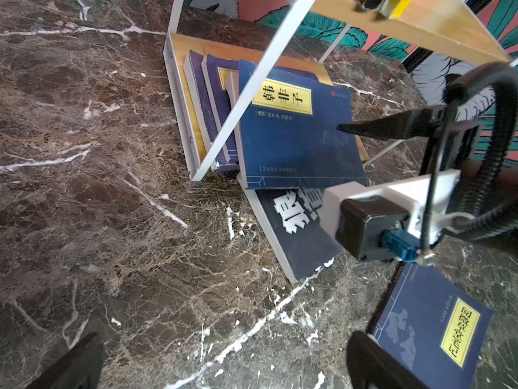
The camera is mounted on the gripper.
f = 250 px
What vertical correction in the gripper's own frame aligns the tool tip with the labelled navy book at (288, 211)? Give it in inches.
2.6 inches down
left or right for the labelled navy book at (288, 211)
Right
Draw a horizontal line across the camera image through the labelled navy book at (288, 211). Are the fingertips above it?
No
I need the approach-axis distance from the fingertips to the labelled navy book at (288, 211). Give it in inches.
8.7 inches
